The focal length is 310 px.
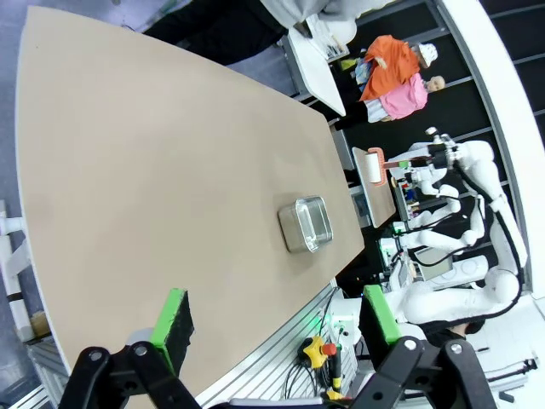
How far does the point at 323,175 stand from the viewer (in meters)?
1.048

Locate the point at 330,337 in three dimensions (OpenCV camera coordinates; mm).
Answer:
(224, 479, 1074)

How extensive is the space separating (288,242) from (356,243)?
1.830 feet

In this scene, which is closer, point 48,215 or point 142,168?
point 48,215

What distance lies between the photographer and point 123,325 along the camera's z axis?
12.64 inches

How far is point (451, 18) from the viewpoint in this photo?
10.373ft

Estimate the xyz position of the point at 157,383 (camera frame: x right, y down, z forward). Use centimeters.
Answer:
(-3.5, 5.4, 8.2)

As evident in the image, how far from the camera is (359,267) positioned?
6.889 ft

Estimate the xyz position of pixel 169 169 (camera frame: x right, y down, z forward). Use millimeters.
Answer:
(-157, -62, 459)

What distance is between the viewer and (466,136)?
143.08 inches

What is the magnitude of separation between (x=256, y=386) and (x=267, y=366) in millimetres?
71

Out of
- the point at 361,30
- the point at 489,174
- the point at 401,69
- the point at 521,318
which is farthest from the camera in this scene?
the point at 361,30

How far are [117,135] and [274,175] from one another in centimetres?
42.1

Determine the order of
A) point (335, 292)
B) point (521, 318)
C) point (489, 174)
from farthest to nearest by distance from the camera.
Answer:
point (521, 318)
point (335, 292)
point (489, 174)

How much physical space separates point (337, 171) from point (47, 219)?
3.534 ft

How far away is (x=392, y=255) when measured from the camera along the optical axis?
6.929 ft

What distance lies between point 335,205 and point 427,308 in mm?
483

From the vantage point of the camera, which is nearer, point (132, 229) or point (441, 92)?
point (132, 229)

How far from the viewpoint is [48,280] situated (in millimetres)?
260

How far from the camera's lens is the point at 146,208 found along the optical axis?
402 mm

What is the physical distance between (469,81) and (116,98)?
14.901 ft

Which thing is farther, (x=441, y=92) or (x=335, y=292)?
(x=441, y=92)

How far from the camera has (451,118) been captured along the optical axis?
3.689 metres
